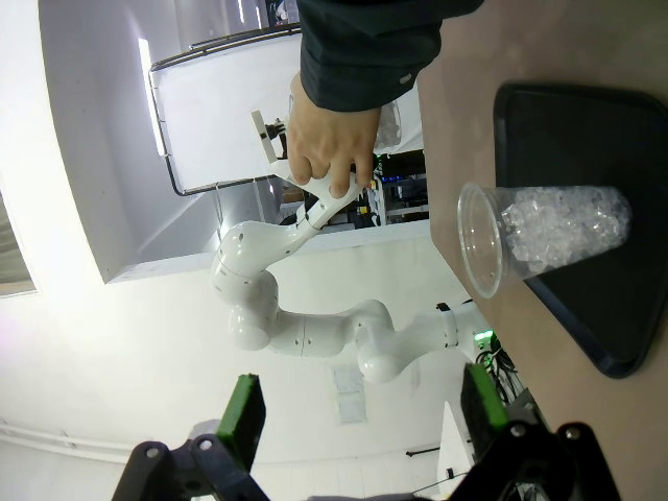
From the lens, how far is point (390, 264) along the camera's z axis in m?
1.957

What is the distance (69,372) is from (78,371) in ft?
0.405

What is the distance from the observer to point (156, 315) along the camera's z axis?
2167mm

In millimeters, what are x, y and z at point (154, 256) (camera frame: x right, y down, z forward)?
(-1485, -49, 2834)

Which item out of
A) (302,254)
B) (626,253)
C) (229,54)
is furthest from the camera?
(229,54)

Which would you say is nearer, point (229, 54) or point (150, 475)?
point (150, 475)

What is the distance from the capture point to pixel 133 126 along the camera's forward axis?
8.566 feet

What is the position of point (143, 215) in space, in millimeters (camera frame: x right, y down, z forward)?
(-1539, -376, 2712)

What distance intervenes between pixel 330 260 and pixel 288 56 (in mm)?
1318

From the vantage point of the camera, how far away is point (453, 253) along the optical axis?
829mm

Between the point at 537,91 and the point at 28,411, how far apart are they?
14.207 feet

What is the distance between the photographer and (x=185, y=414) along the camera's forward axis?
8.221 feet

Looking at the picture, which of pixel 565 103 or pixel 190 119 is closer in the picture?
pixel 565 103

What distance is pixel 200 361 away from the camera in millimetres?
2303

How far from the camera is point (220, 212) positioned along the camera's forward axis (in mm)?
4404

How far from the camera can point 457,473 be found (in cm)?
109.9

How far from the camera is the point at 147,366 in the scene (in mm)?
2319

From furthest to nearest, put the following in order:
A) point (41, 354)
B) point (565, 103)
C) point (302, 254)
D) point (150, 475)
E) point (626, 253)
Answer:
1. point (41, 354)
2. point (302, 254)
3. point (565, 103)
4. point (626, 253)
5. point (150, 475)

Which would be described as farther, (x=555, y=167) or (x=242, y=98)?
(x=242, y=98)

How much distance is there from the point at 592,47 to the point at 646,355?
0.284m

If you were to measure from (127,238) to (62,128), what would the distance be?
0.966 meters

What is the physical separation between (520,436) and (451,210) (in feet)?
2.476

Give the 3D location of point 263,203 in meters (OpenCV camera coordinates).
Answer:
(-1.130, -0.949, 5.828)
